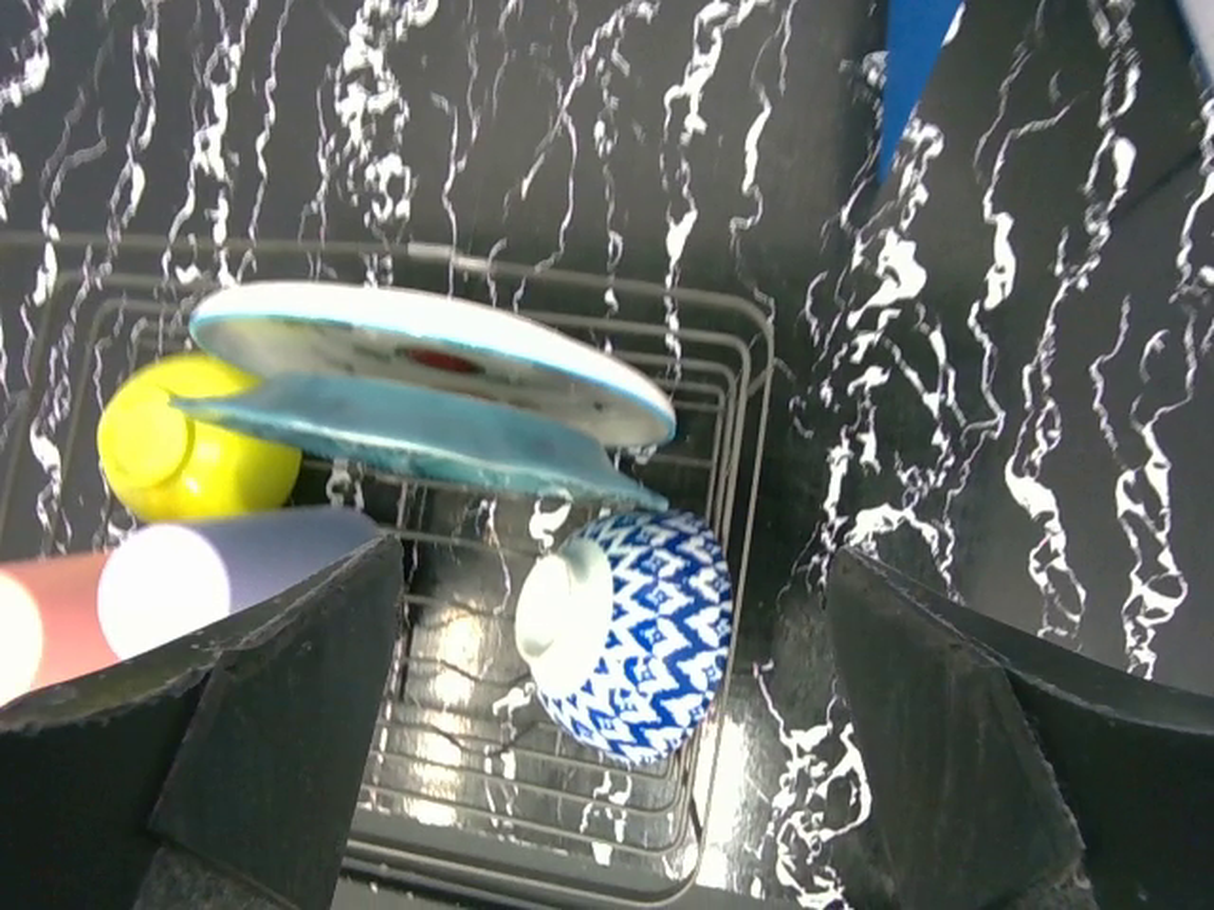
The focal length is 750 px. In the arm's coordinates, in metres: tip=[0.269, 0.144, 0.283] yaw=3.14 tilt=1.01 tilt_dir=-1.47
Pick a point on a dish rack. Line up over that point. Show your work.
Dish rack: pixel (482, 800)
Going straight down, the gripper lands at: (679, 561)
Gap right in the image ≈ -0.126 m
Gap up in the image ≈ -0.133 m
Image right, in the arm's axes = (cos(yaw), sin(yaw)) = (cos(3.14), sin(3.14)) = (-1.000, 0.002)
Image up, in the arm's axes = (-sin(yaw), cos(yaw)) = (-0.002, -1.000)
Move = gap right · image right + gap up · image up = -0.126 · (-1.000, 0.002) + (-0.133) · (-0.002, -1.000) = (0.126, 0.133) m
New position = tip + move = (0.269, 0.144) + (0.126, 0.133) = (0.395, 0.277) m
Length of the move = √(0.126² + 0.133²) = 0.183 m
Lined up already (within 0.02 m)? 0.183 ≥ 0.02, so no
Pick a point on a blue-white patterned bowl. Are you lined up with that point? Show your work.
Blue-white patterned bowl: pixel (626, 615)
Going straight down, the gripper lands at: (679, 561)
Gap right in the image ≈ -0.021 m
Gap up in the image ≈ -0.020 m
Image right, in the arm's axes = (cos(yaw), sin(yaw)) = (cos(3.14), sin(3.14)) = (-1.000, 0.002)
Image up, in the arm's axes = (-sin(yaw), cos(yaw)) = (-0.002, -1.000)
Move = gap right · image right + gap up · image up = -0.021 · (-1.000, 0.002) + (-0.020) · (-0.002, -1.000) = (0.021, 0.020) m
New position = tip + move = (0.269, 0.144) + (0.021, 0.020) = (0.290, 0.164) m
Length of the move = √(0.021² + 0.020²) = 0.029 m
Lined up (within 0.02 m)? 0.029 ≥ 0.02, so no
